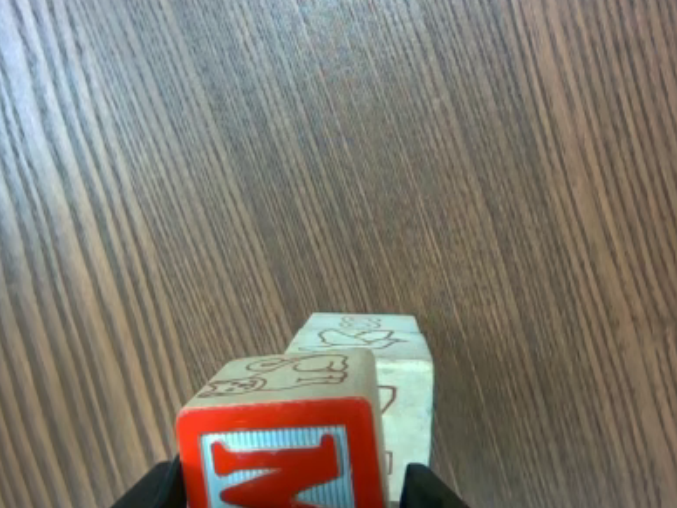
(1) How far does the animal-marked cube located at [281, 439] sit from the gripper fingertips, in m?
Solution: Looks like 0.015 m.
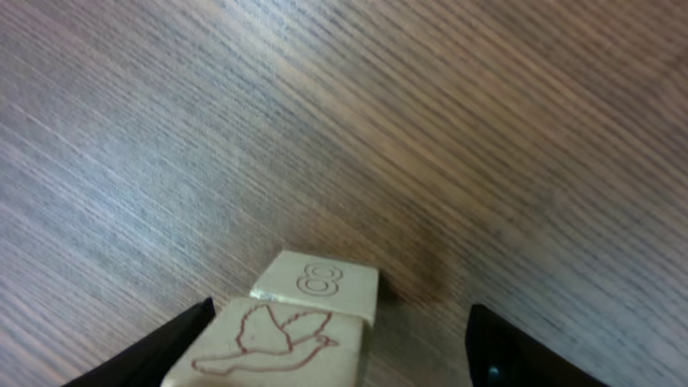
(2) How far does the pale wooden cube located at [304, 280] sit from the gripper fingertips, in m?
Solution: Looks like 0.015 m.
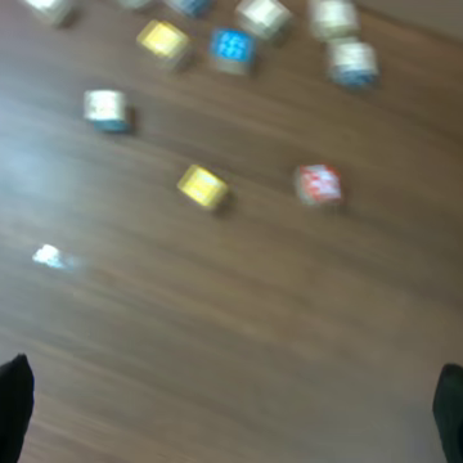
(3) How far does the animal-marked cube located at [104, 102] sit from the gripper fingertips, in m?
Solution: Looks like 0.393 m.
